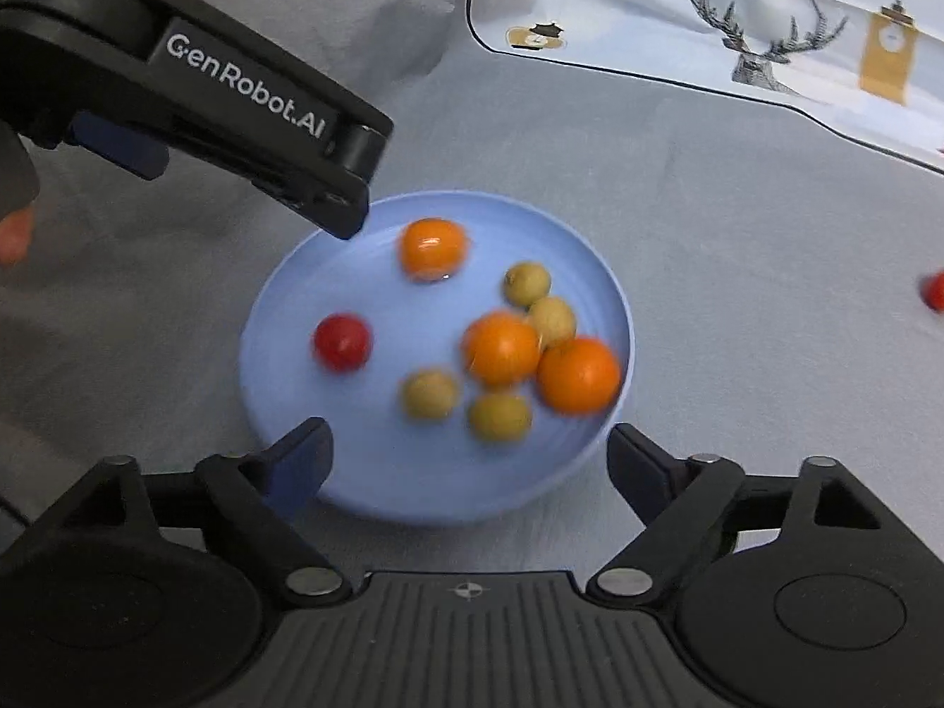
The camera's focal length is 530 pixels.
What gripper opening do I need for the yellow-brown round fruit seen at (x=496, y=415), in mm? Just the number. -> 28
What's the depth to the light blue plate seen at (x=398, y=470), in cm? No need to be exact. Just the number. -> 23
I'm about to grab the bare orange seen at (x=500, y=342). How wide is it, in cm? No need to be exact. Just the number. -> 4
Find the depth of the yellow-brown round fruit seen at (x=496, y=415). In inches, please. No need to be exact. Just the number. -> 9
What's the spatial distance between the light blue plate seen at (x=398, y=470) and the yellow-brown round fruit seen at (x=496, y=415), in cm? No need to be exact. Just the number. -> 5
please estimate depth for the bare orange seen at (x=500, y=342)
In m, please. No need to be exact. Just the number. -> 0.24
